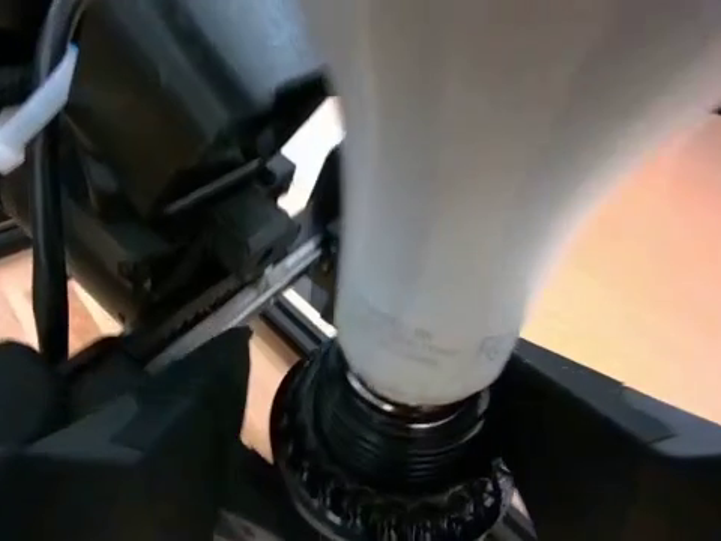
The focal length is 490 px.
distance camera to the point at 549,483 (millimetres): 82
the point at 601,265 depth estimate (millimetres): 474
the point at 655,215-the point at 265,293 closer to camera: point at 265,293
